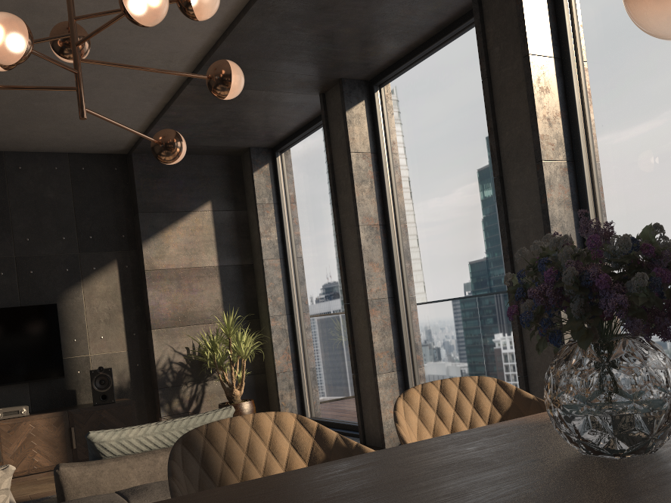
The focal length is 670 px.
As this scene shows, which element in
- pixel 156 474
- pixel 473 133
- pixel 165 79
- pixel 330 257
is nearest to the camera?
pixel 156 474

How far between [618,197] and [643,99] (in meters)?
0.51

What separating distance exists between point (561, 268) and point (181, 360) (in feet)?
20.1

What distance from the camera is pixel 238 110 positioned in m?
6.01

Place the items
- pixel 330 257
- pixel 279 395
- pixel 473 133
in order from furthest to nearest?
pixel 279 395, pixel 330 257, pixel 473 133

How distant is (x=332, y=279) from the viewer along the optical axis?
6.40 meters

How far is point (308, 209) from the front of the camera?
22.2 feet

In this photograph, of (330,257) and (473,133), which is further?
(330,257)

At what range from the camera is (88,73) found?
16.3 ft

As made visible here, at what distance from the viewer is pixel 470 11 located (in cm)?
461

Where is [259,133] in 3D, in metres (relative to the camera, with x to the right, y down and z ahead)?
(-0.75, -1.16, 6.74)

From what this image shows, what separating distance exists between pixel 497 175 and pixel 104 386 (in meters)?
4.08

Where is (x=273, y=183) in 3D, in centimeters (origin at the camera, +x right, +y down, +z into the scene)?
(-67, -72, 724)

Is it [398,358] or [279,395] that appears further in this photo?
[279,395]

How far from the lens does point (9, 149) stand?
6.41 m

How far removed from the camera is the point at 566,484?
3.08 ft

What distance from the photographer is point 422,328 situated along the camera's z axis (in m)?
5.23

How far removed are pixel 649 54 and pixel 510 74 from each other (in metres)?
0.75

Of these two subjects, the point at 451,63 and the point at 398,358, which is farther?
the point at 398,358

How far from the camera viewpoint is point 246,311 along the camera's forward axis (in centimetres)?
721

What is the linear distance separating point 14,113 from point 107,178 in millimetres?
1449

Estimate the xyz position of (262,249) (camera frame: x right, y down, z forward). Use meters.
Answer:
(-0.77, -0.01, 7.06)

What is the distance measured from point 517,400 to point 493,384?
8 cm
